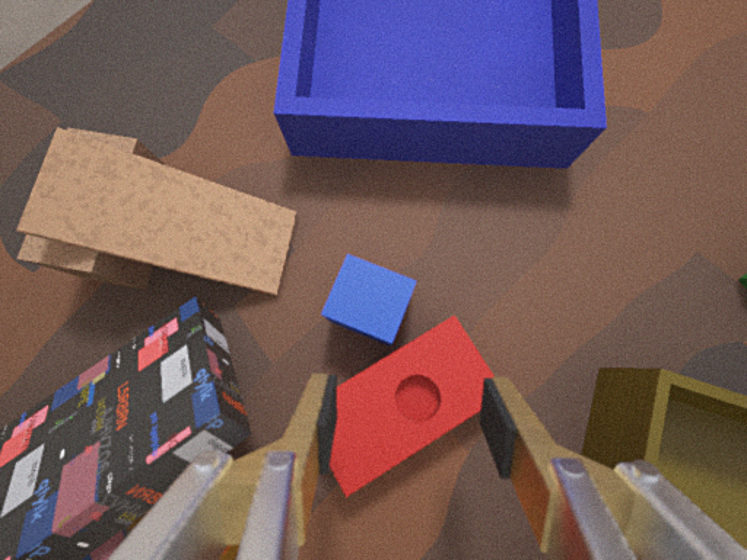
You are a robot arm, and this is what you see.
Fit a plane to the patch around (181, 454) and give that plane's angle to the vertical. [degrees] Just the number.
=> 39
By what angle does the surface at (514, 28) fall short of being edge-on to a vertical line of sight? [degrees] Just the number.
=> 90
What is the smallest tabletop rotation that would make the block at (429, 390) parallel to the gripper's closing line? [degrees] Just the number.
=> 32
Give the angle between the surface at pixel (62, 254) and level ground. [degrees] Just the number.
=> 0
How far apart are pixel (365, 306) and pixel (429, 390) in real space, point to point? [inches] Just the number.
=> 1.8
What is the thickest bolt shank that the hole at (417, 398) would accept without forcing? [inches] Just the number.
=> 0.8
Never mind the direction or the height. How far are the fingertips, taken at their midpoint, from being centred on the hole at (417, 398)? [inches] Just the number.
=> 0.3
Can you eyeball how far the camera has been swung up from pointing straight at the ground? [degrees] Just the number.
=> 12
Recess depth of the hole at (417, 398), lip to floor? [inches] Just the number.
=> 0.3
